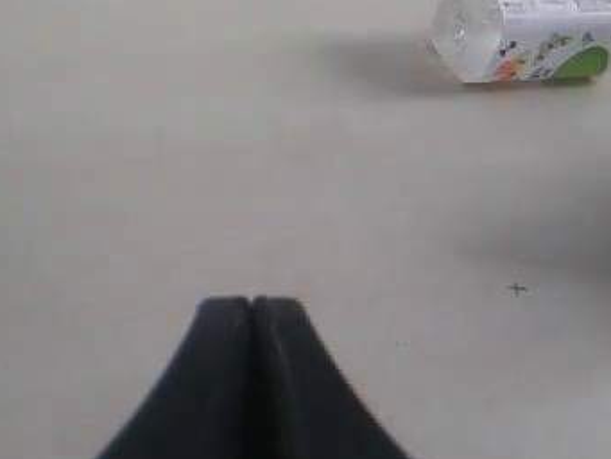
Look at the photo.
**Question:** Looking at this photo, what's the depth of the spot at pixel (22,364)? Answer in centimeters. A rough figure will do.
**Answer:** 35 centimeters or so.

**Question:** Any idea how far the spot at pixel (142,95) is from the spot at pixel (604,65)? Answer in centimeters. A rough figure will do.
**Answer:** 32 centimeters

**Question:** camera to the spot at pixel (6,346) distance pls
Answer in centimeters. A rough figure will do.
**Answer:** Roughly 35 centimeters from the viewpoint.

